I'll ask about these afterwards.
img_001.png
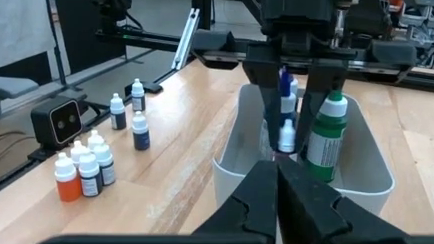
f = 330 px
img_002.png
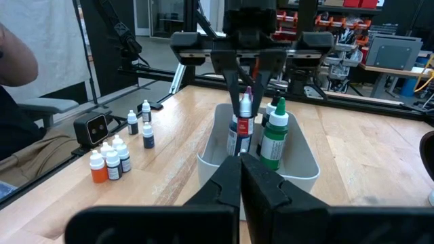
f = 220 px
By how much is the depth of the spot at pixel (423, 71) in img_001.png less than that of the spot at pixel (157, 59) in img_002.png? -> 2.809 m
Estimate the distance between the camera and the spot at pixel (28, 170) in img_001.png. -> 0.364 m
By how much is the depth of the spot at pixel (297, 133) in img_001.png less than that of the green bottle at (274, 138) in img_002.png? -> 0.068 m
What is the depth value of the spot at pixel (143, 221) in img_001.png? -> 0.303 m
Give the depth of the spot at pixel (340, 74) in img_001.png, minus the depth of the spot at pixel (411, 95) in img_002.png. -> -2.881 m
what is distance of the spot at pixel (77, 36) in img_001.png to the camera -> 2.653 m
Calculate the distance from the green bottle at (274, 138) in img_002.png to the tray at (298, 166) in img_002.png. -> 0.054 m
